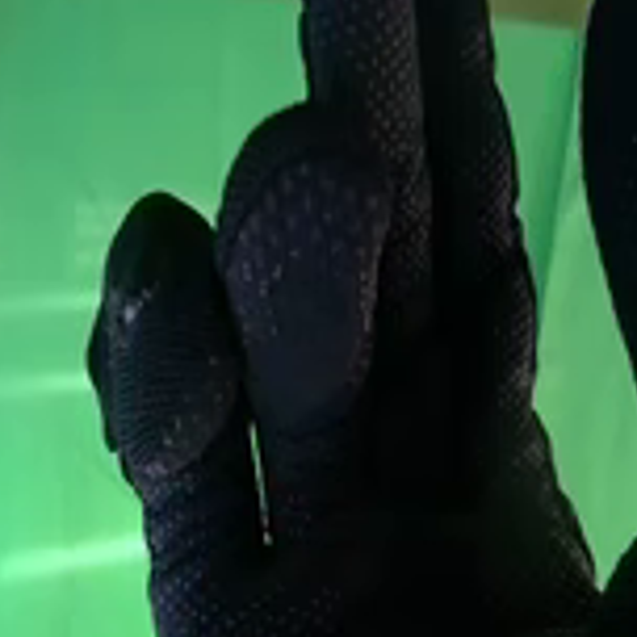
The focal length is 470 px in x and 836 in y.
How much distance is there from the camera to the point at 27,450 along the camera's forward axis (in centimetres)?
64.2

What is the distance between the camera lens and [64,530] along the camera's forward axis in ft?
2.20

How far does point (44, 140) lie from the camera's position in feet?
1.97

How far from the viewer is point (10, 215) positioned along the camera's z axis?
1.968ft
